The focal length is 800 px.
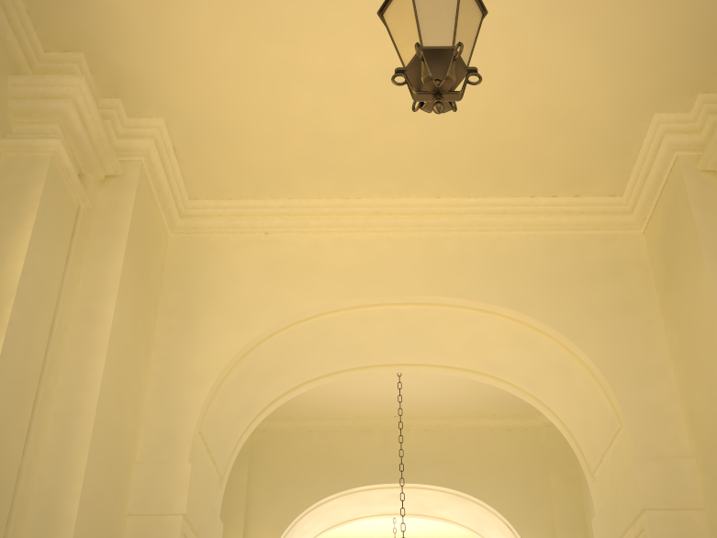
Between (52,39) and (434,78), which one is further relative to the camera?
(52,39)

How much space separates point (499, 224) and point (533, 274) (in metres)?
0.60

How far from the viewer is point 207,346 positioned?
7.00 meters

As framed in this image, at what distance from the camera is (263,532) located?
10.5m

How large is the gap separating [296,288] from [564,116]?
2736 mm

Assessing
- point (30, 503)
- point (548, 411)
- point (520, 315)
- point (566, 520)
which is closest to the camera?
point (30, 503)

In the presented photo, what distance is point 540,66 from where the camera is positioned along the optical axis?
21.3ft

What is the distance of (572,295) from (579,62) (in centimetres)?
198

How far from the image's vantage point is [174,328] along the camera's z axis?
7.12 m

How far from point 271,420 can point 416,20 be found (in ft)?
28.0

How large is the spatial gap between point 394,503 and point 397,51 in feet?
29.3

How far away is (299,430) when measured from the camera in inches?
448

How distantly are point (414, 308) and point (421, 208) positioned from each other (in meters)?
0.95

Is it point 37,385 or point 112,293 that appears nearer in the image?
point 37,385

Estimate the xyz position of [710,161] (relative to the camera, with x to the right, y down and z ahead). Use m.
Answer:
(2.84, -0.86, 6.60)

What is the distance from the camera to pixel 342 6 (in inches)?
240

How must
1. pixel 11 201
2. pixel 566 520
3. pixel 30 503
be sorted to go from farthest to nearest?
pixel 566 520, pixel 11 201, pixel 30 503

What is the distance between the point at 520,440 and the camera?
11204mm

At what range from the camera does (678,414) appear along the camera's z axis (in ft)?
21.3

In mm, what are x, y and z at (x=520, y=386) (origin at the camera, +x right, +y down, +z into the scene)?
(1638, 1190, 8022)

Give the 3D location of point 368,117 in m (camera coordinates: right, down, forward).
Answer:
(0.09, -1.24, 6.92)

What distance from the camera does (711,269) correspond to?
6.12 m
